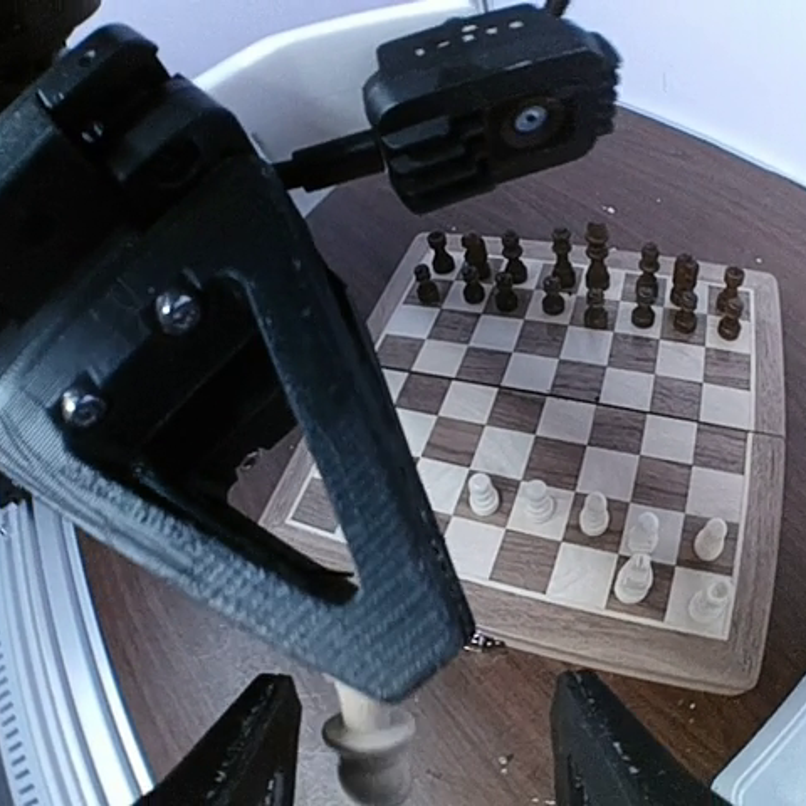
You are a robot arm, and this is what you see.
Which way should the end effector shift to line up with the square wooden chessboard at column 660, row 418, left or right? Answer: right
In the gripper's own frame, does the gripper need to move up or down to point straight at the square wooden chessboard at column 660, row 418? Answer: Down.
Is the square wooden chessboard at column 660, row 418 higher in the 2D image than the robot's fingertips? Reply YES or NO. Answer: YES.
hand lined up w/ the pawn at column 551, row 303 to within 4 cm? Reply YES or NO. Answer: NO.
